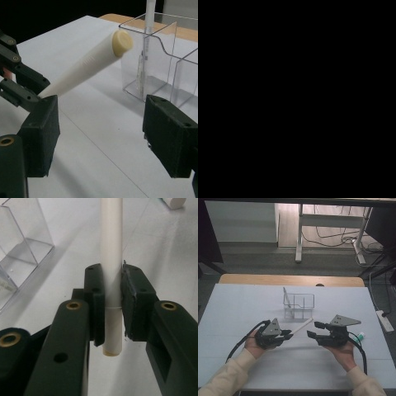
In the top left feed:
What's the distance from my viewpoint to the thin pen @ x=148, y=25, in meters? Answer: In this image, the depth of the thin pen @ x=148, y=25 is roughly 0.240 m.
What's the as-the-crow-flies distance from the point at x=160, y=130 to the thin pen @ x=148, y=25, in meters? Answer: In the real scene, the point at x=160, y=130 and the thin pen @ x=148, y=25 are separated by 0.194 m, point to point.
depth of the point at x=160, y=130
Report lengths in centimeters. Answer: The camera is separated from the point at x=160, y=130 by 8.5 cm.
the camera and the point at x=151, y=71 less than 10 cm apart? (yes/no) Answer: no
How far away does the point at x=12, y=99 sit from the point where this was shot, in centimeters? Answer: The point at x=12, y=99 appears at a camera distance of 15.4 cm.
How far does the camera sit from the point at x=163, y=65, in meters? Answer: The estimated depth of the point at x=163, y=65 from the camera is 0.197 m.
